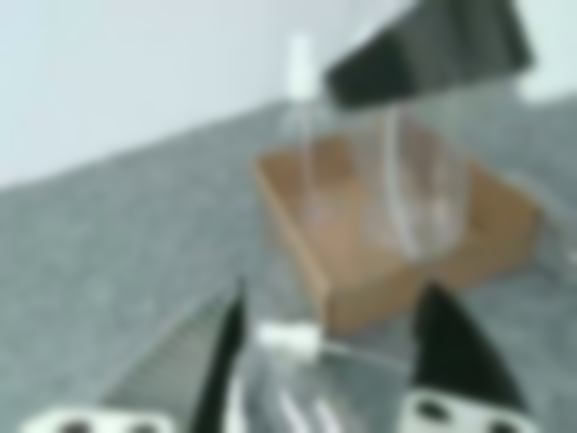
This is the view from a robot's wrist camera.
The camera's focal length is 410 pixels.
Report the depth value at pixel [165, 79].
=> 42.5 cm
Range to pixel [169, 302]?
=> 27.8 cm
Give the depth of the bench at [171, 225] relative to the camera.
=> 32.8 cm
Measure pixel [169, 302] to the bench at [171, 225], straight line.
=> 7.3 cm
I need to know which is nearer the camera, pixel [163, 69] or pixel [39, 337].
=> pixel [39, 337]
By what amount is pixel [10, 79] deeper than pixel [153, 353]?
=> 27.5 cm
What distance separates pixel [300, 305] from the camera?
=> 26.2 cm
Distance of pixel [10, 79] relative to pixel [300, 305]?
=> 33.1 cm
